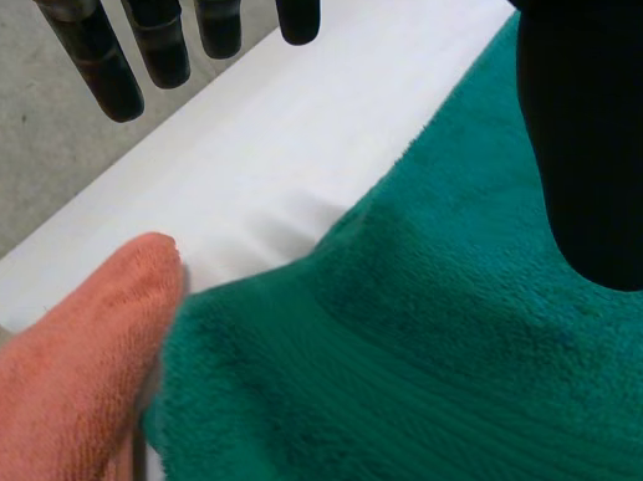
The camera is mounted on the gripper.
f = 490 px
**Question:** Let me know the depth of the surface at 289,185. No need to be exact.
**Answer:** About 31 cm from the camera.

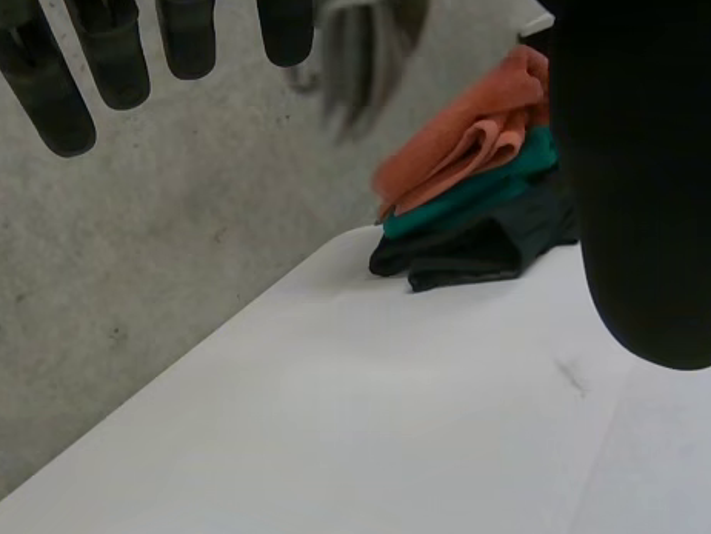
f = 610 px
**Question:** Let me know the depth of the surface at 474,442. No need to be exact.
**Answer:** About 39 cm from the camera.

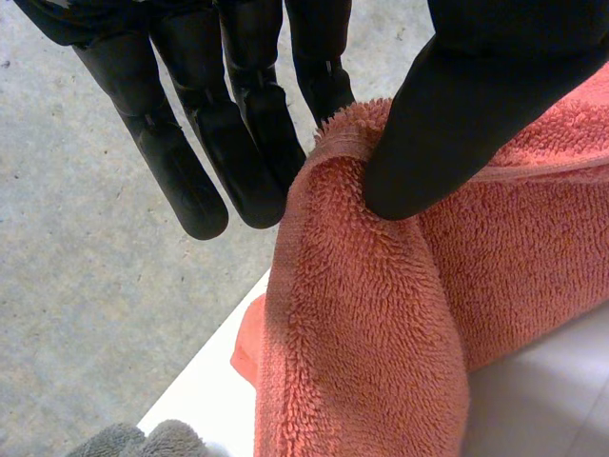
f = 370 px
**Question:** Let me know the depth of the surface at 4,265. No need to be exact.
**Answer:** About 53 cm from the camera.

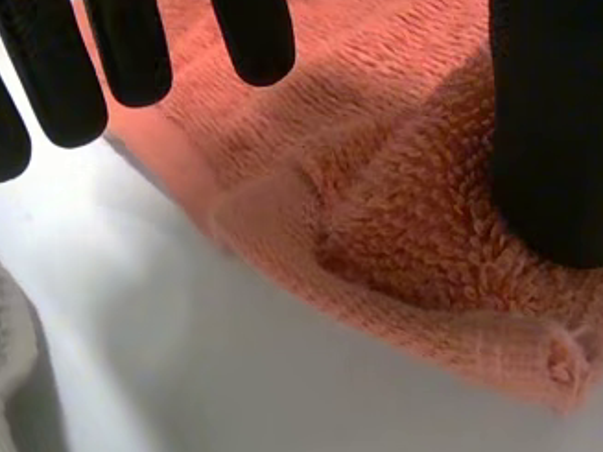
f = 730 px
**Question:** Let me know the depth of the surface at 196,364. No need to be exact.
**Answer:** About 15 cm from the camera.

